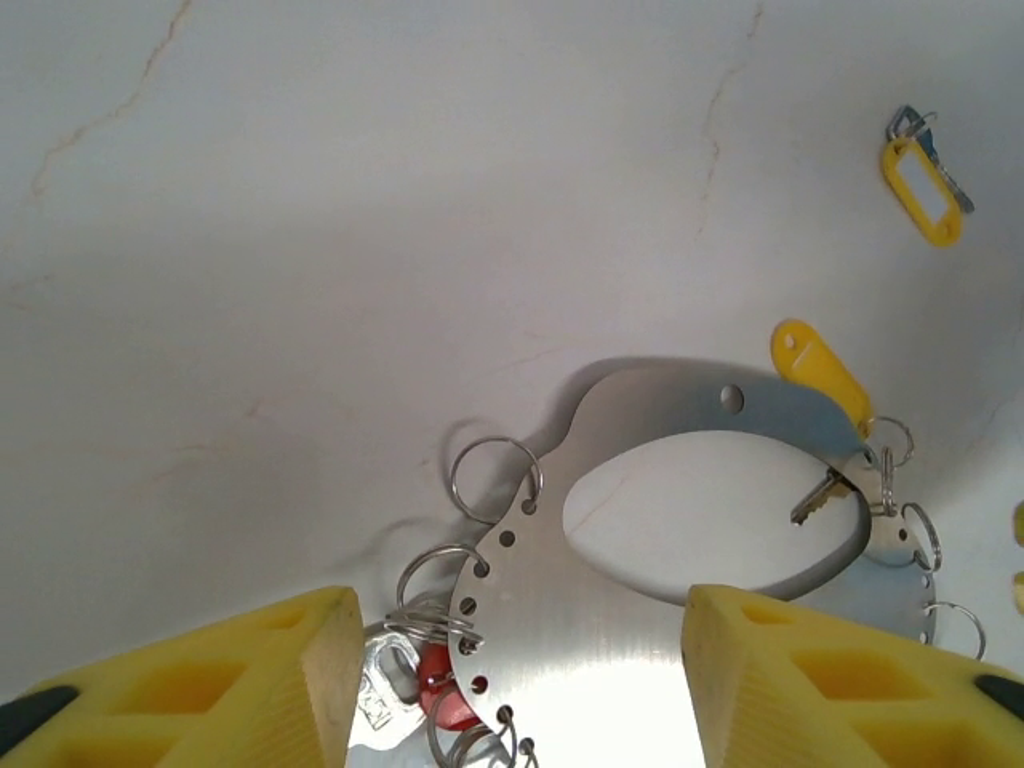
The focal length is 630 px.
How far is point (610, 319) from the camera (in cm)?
18.5
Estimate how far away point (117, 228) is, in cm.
13.9
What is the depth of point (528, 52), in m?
0.19
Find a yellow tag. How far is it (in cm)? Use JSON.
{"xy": [912, 175], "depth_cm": 24.5}
